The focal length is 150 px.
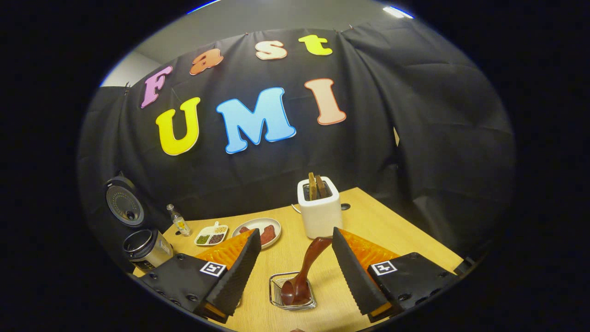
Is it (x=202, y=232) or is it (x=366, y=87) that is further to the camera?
(x=366, y=87)

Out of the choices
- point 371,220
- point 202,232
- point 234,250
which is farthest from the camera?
point 202,232

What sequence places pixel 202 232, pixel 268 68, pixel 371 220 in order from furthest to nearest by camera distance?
pixel 268 68, pixel 202 232, pixel 371 220

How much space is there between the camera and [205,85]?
0.58 meters

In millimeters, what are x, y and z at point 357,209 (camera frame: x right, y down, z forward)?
(252, 184, 544)

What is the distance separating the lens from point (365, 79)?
26.29 inches

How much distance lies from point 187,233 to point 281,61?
1.18 m

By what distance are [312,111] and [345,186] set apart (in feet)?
1.65

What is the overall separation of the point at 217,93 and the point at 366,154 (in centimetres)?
92.1

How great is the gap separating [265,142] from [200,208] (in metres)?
0.61

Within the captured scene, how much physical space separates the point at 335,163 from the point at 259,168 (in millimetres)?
402

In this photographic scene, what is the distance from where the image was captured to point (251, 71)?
24.37 inches

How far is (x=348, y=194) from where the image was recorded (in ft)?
2.31

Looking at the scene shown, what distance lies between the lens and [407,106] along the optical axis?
0.57 m

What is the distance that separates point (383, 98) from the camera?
679 millimetres

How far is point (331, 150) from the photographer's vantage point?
751 millimetres

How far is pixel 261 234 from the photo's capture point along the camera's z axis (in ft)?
1.66

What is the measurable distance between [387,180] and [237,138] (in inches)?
35.94

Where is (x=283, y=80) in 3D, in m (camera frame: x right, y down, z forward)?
(-0.070, -0.540, 0.655)

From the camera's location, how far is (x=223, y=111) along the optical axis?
64.4 centimetres

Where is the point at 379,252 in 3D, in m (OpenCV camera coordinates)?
(0.066, 0.075, 0.085)

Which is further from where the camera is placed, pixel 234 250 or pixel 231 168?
pixel 231 168
